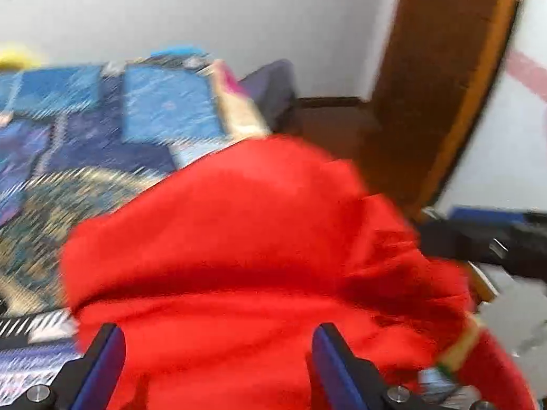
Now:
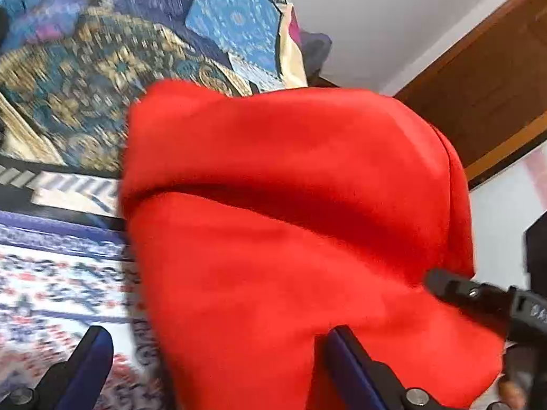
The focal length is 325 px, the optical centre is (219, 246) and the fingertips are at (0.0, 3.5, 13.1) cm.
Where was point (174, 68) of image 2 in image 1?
[93, 206]
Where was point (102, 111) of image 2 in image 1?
[55, 261]
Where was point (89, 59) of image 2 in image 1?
[37, 226]
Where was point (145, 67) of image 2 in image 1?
[73, 215]
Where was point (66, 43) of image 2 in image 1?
[20, 218]
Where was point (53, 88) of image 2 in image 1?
[23, 257]
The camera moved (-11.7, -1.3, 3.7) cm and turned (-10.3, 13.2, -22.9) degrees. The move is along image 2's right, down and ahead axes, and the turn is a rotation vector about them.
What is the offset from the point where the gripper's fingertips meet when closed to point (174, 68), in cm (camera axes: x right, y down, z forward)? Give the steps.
Match in image 1: (93, 206)
Lens distortion: noticeable, but triangulation still works here
Corrected for the turn = (93, 206) rotated by (10.3, -13.2, 22.9) degrees = (33, 65)
Shift in x = 33 − 174 = -141 px
Pixels from centre = 33 − 219 = -186 px
Depth = (focal length × move right − pixels from centre × move ahead) ÷ shift = (325 × (-11.7) − (-186) × 3.7) ÷ (-141) = (-3802.5 − (-688.2)) ÷ (-141) = -3114.3 ÷ (-141) = 22.1 cm
Right of the camera ≈ -3.4 cm
Down from the camera ≈ -13.6 cm
From the fingertips = (right, down, depth) − fingertips = (-3.4, -13.6, 22.1) − (0.0, 3.5, 13.1) = (-3.4, -17.1, 9.0) cm
Between the fingers? no
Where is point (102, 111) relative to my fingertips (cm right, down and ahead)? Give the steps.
Match in image 1: (55, 261)
Lens distortion: too large to triangulate
Depth by eye ≈ 19.3 cm
Right of the camera ≈ -7.7 cm
Down from the camera ≈ -9.0 cm
From the fingertips = (right, down, depth) − fingertips = (-7.7, -9.0, 19.3) − (0.0, 3.5, 13.1) = (-7.7, -12.5, 6.2) cm
Between the fingers? no
